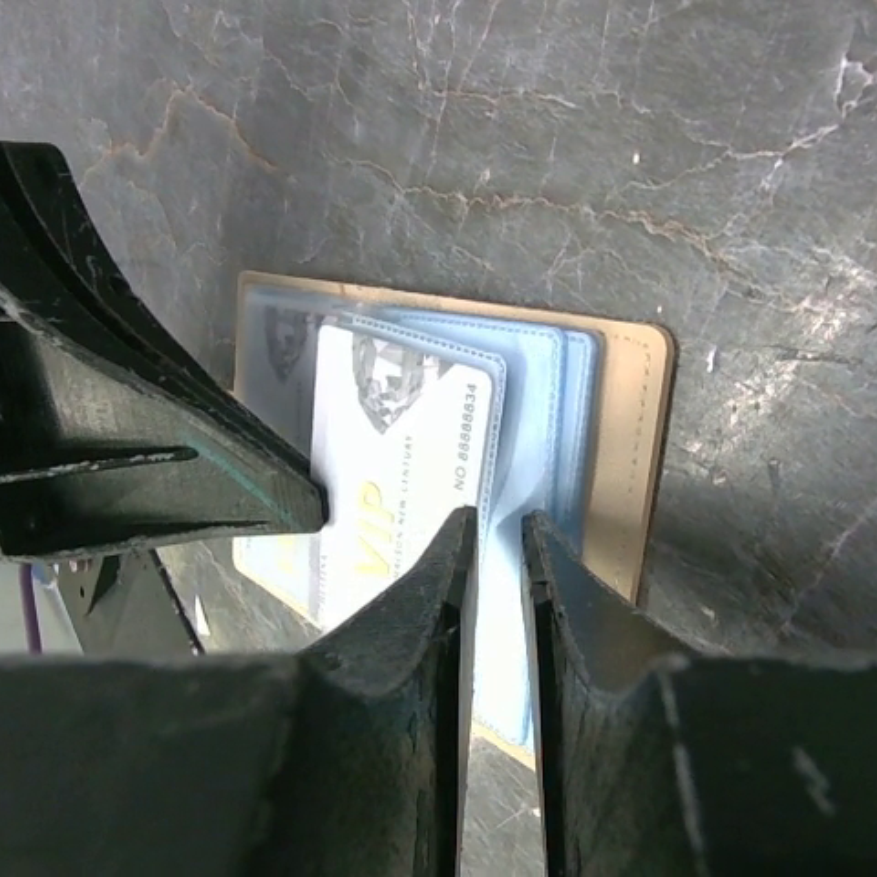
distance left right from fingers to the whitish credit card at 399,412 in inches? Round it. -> left by 1 inch
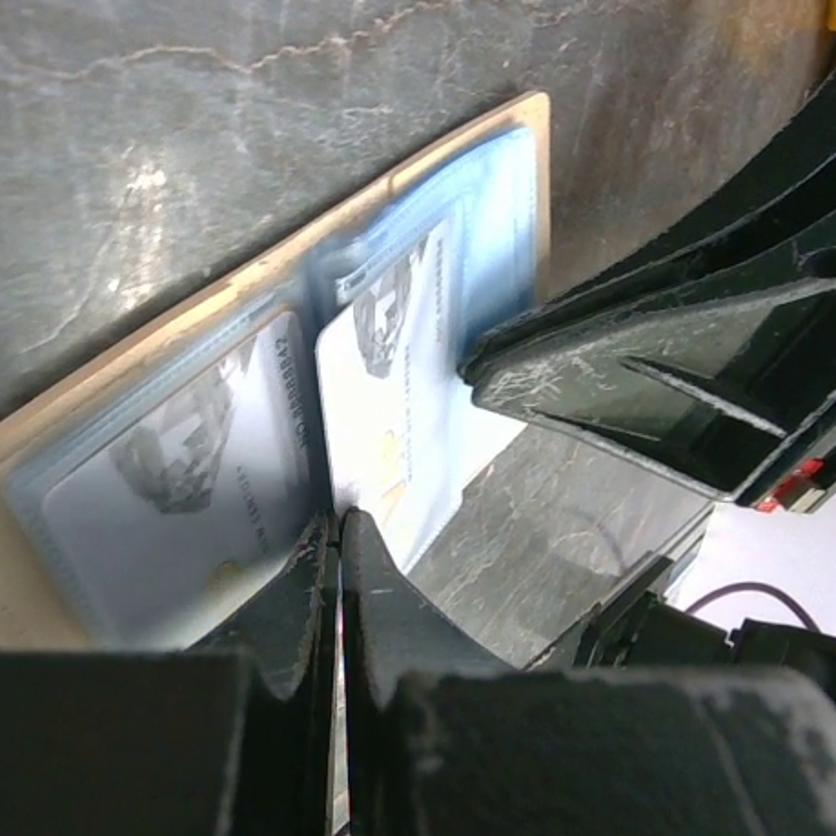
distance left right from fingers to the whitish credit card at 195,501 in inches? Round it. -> left by 1 inch
